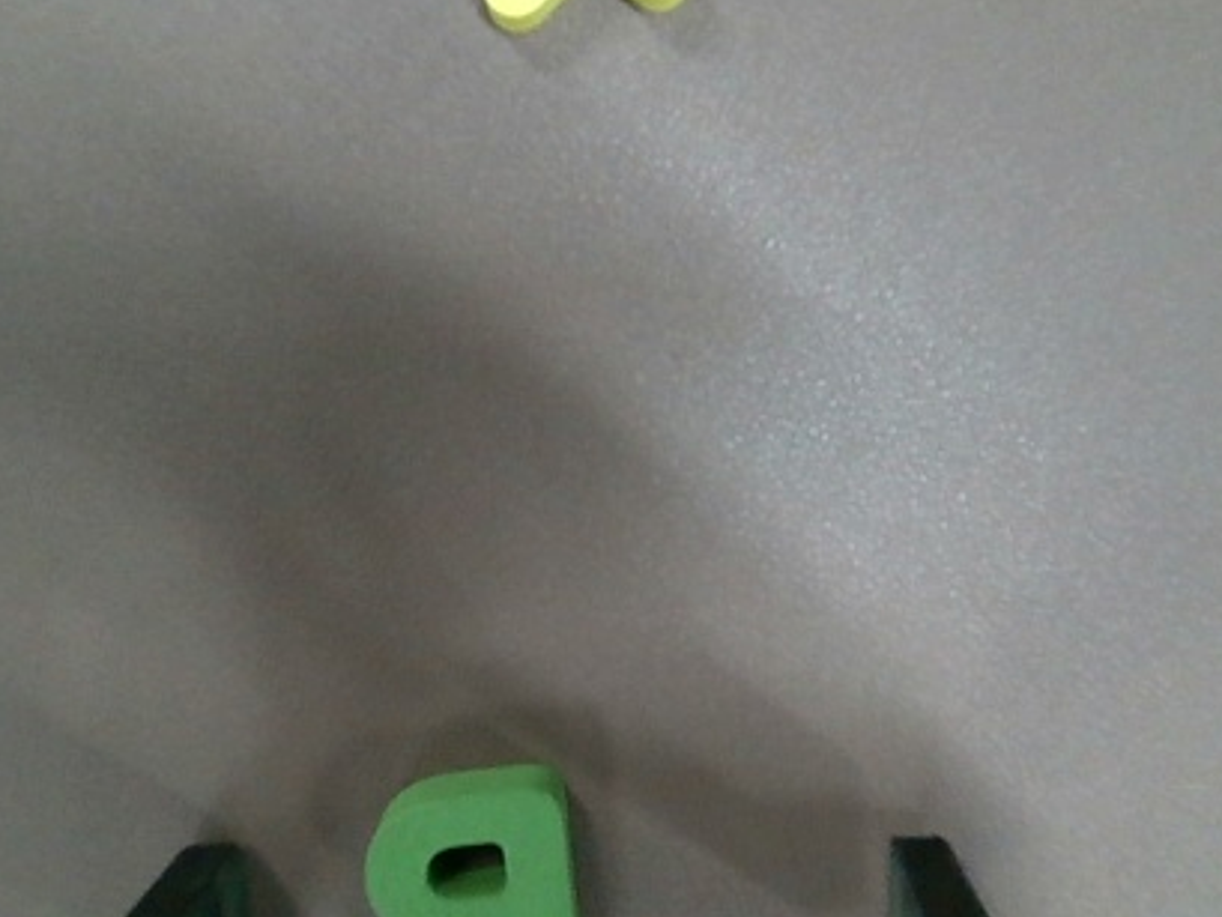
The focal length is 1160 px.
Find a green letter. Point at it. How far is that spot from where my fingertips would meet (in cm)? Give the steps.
Where the fingertips would meet: pixel (569, 867), depth: about 16.4 cm
Green letter: pixel (470, 858), depth: about 14.2 cm
Forward = object depth - fingertip depth = 14.2 - 16.4 = -2.2 cm
Right of the fingertips: about -1.1 cm
Down from the fingertips: about -0.9 cm
Straight-line distance = sqrt(forward^2 + right^2 + down^2) = sqrt((-2.2)^2 + (-1.1)^2 + (-0.9)^2) = 2.6 cm
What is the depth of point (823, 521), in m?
0.144
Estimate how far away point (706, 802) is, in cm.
14.7
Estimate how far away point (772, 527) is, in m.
0.144
